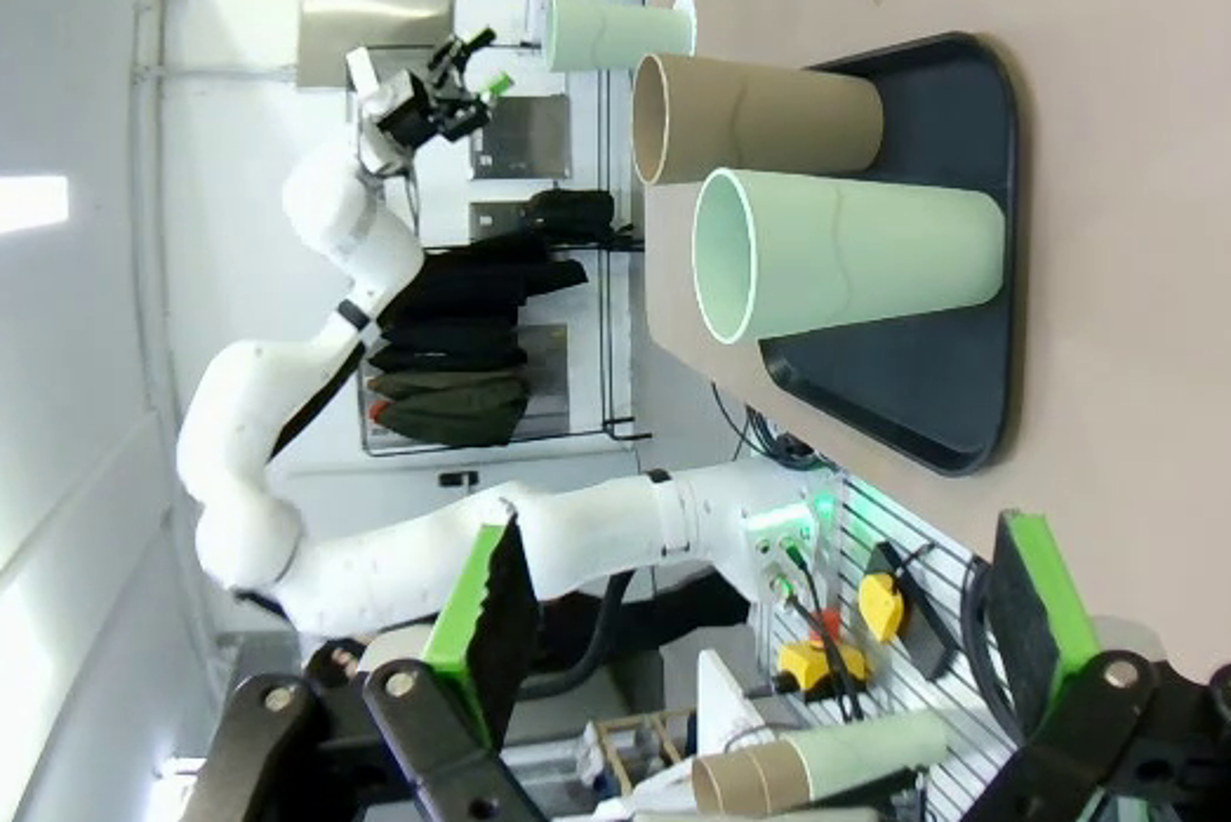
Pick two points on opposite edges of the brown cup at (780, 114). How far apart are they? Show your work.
Actual span ≈ 16.7 cm
Endpoints: (634, 120), (881, 110)
Span in the image = √((881 - 634)² + (120 - 110)²) = 247 px
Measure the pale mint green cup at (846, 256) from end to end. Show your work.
Actual span ≈ 16.7 cm
Endpoints: (693, 256), (1001, 256)
Span in the image = 1001 - 693 = 308 px
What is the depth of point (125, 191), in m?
3.05
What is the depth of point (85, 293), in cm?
261.2
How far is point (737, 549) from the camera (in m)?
0.98
